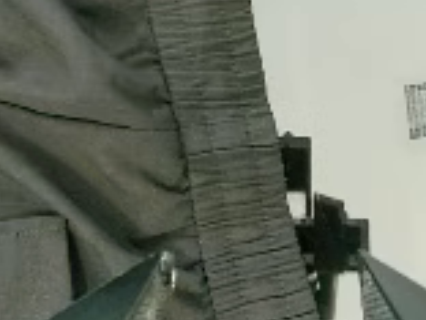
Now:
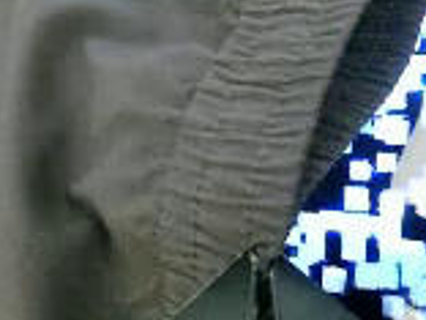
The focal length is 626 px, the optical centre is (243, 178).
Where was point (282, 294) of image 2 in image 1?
on the gripper
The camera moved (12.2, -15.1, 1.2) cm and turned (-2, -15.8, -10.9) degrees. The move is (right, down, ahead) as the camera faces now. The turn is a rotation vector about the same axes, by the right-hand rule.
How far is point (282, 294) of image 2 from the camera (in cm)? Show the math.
Match in image 1: it moves with the camera, so can't triangulate
Estimated depth ≈ 13.6 cm
